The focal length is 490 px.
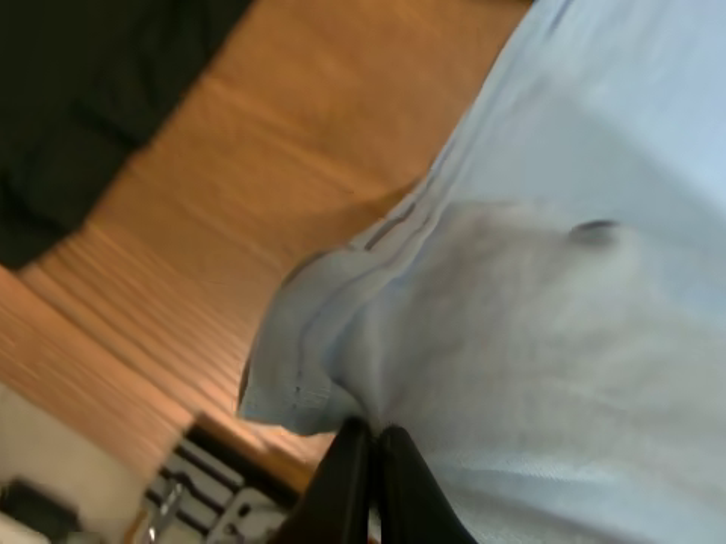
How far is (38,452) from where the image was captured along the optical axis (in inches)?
48.45

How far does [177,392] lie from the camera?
33.5 cm

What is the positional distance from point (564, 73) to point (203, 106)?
0.216 m

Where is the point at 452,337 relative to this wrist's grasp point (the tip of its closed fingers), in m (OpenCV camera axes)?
(0.052, 0.006, 0.202)

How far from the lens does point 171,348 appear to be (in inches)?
13.01

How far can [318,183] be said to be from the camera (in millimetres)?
304

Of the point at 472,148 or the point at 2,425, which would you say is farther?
the point at 2,425

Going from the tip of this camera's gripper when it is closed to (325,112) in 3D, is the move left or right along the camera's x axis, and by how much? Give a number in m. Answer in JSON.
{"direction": "left", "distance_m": 0.024}

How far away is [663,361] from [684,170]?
0.117m

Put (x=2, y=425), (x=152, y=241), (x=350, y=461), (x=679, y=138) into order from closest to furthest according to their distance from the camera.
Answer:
(x=350, y=461) → (x=679, y=138) → (x=152, y=241) → (x=2, y=425)

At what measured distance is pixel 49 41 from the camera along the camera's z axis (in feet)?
0.950

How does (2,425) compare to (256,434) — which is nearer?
(256,434)

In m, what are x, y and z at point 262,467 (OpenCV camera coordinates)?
(-0.069, 0.134, 0.337)

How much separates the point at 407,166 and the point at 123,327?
8.44 inches

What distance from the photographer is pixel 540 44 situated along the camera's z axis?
0.277 meters

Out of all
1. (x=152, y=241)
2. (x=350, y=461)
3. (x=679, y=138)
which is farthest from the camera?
(x=152, y=241)

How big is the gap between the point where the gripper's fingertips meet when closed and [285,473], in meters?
0.268

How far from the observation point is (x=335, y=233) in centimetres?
30.8

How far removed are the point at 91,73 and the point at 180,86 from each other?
5.1 centimetres

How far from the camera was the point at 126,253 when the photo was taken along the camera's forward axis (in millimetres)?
324

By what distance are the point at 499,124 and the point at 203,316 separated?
222mm

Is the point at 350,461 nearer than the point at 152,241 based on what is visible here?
Yes

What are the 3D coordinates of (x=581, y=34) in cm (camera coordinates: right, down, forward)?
(12.5, -13.6, 27.4)

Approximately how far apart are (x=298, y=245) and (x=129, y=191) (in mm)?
114

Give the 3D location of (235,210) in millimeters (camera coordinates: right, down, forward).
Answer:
(-80, -38, 312)

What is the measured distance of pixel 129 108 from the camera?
297 mm

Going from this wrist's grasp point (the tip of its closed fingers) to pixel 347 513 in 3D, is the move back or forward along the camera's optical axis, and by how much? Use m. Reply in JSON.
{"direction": "back", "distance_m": 0.034}
